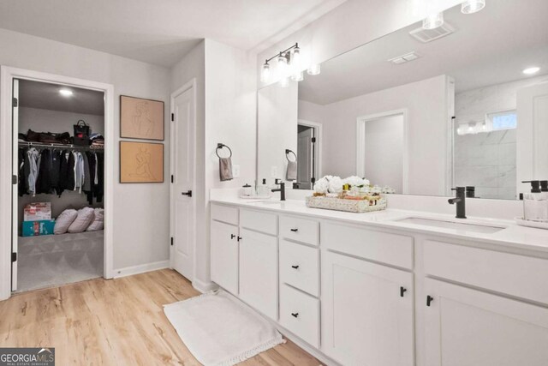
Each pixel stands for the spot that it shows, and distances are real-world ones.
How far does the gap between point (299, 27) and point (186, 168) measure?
5.84ft

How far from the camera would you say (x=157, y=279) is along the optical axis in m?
3.10

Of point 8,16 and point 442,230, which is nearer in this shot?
point 442,230

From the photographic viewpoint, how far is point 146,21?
96.3 inches

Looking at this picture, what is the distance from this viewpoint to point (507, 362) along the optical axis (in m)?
0.99

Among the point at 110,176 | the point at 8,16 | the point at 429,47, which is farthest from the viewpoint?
the point at 110,176

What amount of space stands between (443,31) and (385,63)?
14.8 inches

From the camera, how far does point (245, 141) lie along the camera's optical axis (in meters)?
2.99

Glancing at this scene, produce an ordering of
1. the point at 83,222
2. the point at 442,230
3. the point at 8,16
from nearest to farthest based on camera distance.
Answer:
1. the point at 442,230
2. the point at 8,16
3. the point at 83,222

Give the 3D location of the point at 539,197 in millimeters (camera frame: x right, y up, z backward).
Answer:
(1164, -64, -1258)

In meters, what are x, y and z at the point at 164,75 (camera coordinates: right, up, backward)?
(-1.32, 1.31, -3.46)

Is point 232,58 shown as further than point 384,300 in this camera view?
Yes

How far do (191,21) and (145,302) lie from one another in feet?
8.08

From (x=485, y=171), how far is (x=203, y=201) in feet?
7.25

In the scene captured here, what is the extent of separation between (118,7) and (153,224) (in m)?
2.19

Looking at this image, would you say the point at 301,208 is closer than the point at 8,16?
Yes

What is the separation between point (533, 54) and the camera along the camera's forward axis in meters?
1.35

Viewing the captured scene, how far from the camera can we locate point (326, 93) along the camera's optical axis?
2340 mm

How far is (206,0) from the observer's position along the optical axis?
2.15 meters

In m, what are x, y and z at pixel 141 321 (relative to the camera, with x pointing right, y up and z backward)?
(-1.01, -1.05, -2.19)

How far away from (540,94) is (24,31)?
3875 millimetres

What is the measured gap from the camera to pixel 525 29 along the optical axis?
1.39 metres

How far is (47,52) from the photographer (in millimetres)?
2773
